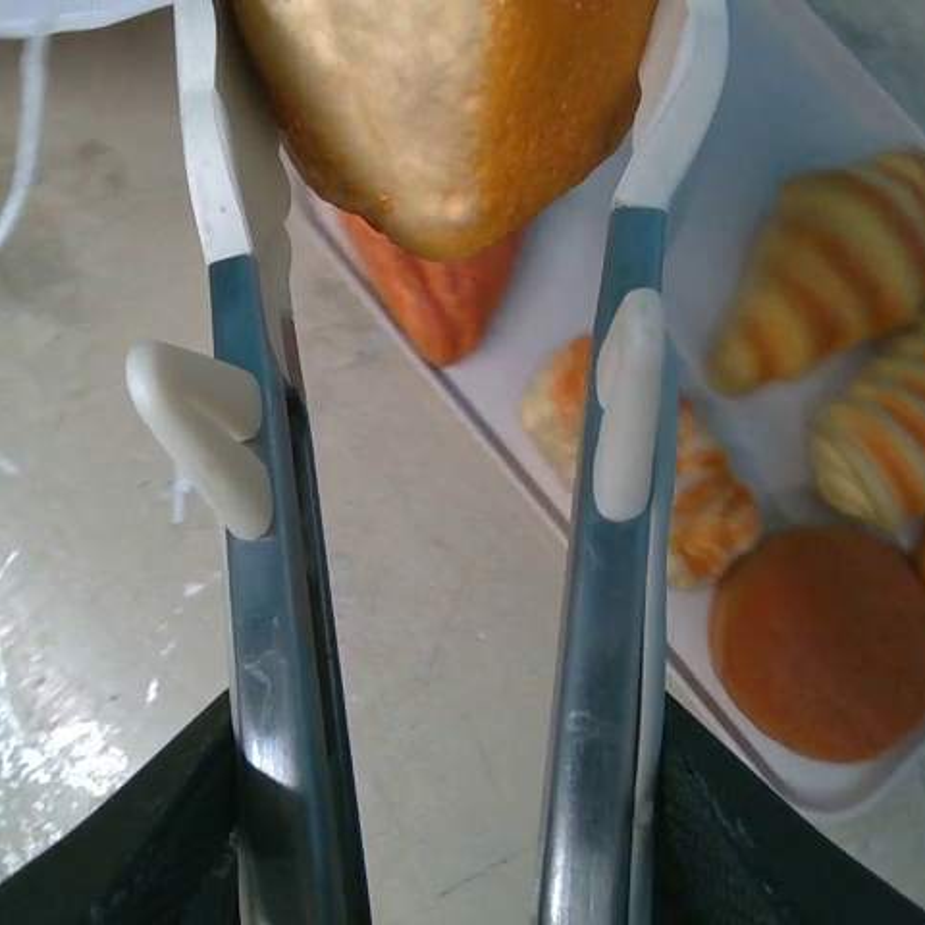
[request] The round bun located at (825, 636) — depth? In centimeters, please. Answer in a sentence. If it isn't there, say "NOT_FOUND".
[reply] Seen from the camera, the round bun located at (825, 636) lies at a depth of 29.1cm.
